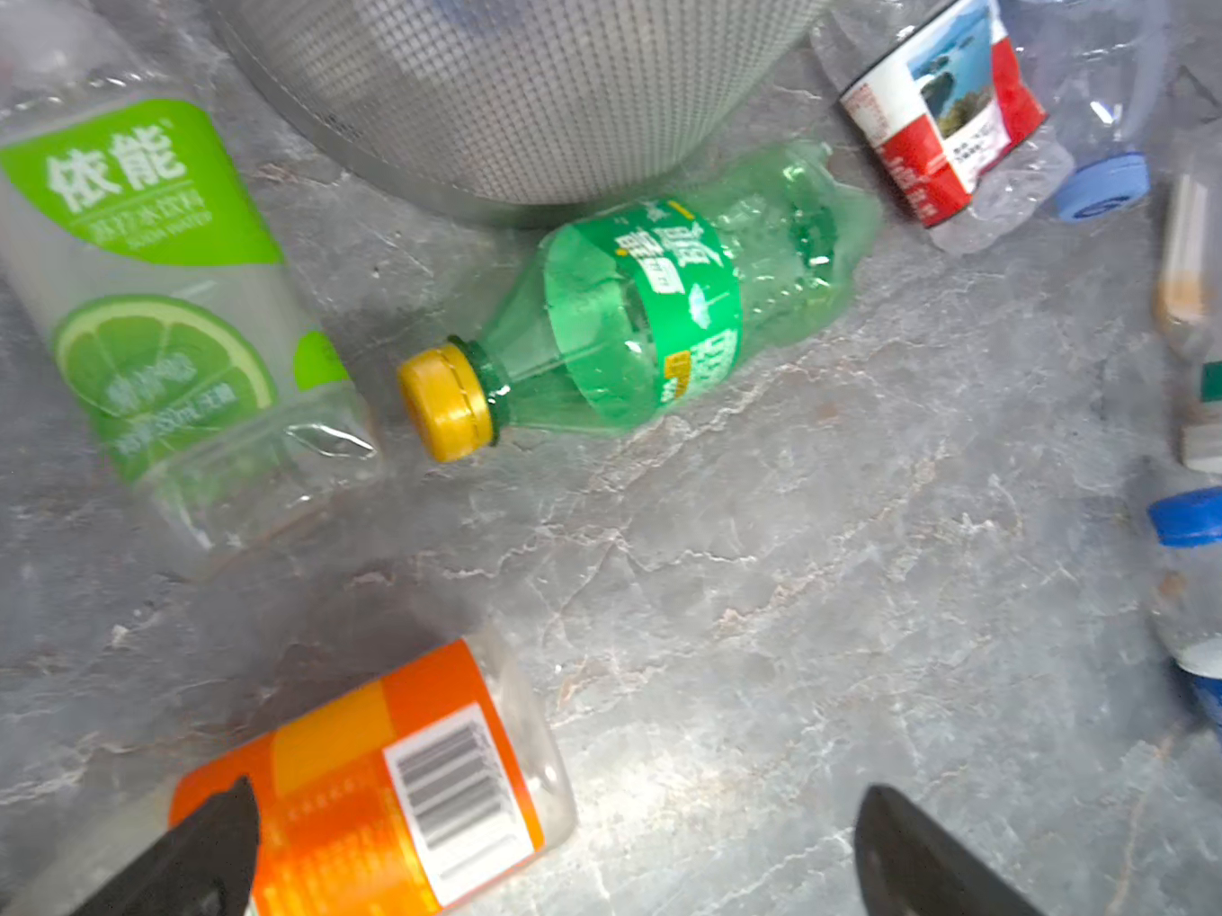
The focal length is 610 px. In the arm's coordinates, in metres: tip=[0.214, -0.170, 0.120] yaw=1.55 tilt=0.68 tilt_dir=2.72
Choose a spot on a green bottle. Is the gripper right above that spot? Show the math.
Green bottle: pixel (664, 288)
Going straight down, the gripper lands at: (478, 753)
Offset right in the image ≈ 0.050 m
Offset up in the image ≈ 0.110 m
Image right, in the arm's axes = (cos(yaw), sin(yaw)) = (cos(1.55), sin(1.55)) = (0.021, 1.000)
Image up, in the arm's axes = (-sin(yaw), cos(yaw)) = (-1.000, 0.021)
Move = offset right × image right + offset up × image up = 0.050 × (0.021, 1.000) + 0.110 × (-1.000, 0.021) = (-0.109, 0.052) m
Target = tip + move = (0.214, -0.170) + (-0.109, 0.052) = (0.105, -0.118) m
Distance to move = √((-0.109)² + 0.052²) = 0.121 m
Lined up (within 0.02 m)? 0.121 ≥ 0.02, so no
